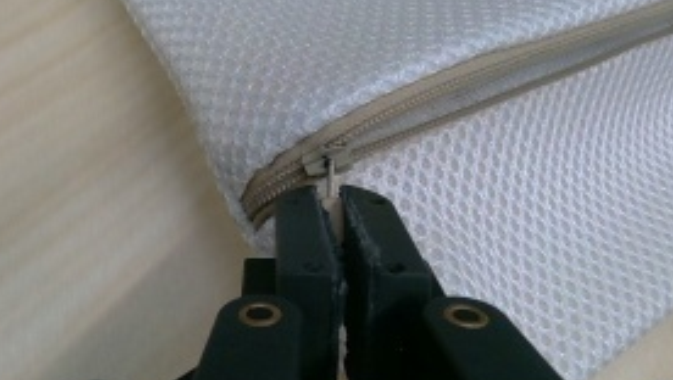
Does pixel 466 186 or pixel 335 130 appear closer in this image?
pixel 335 130

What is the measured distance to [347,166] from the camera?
4.35 inches

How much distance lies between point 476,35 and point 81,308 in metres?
0.114

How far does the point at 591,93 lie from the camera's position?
0.166 meters

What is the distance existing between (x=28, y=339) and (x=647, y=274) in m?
0.157

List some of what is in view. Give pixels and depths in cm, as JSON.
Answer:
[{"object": "beige zipper", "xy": [520, 57], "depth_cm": 14.3}]

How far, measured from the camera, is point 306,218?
3.57 inches

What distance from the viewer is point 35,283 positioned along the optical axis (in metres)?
0.120

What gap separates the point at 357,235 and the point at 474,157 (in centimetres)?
5.8

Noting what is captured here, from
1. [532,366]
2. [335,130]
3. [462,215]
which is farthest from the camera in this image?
[462,215]

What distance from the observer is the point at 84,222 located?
5.11 inches

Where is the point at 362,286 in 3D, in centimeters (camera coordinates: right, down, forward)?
(0.4, 1.5, 8.0)

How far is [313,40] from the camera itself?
0.126 metres

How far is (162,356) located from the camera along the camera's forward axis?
0.395ft

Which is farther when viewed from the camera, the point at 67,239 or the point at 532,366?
the point at 67,239

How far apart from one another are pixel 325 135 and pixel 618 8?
107 mm

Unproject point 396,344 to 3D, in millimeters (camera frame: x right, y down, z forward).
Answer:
(8, 22, 78)

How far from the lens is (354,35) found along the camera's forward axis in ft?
0.419
